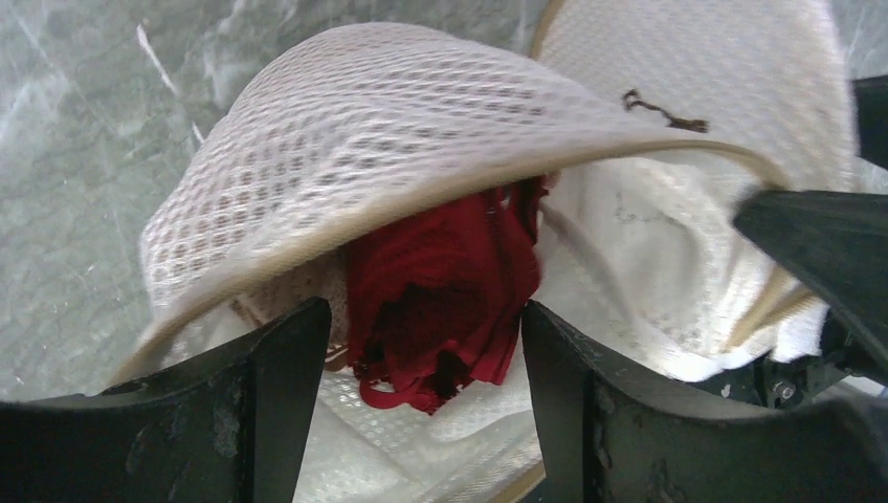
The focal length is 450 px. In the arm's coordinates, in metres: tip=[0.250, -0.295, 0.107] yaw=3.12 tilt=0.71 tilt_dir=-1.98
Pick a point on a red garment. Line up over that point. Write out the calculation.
Red garment: at (442, 269)
Where the gripper would land: (424, 307)
Gap right in the image ~ 0.001 m
Gap up in the image ~ 0.018 m
Image right, in the arm's axes = (cos(yaw), sin(yaw)) = (cos(3.12), sin(3.12)) = (-1.000, 0.022)
Image up, in the arm's axes = (-sin(yaw), cos(yaw)) = (-0.022, -1.000)
Move = gap right * image right + gap up * image up = 0.001 * (-1.000, 0.022) + 0.018 * (-0.022, -1.000) = (-0.001, -0.018) m
Target = tip + move = (0.250, -0.295) + (-0.001, -0.018) = (0.249, -0.313) m
Distance to move = sqrt((-0.001)**2 + (-0.018)**2) = 0.018 m
Lined up to begin with (within 0.02 m)? 0.018 < 0.02, so yes
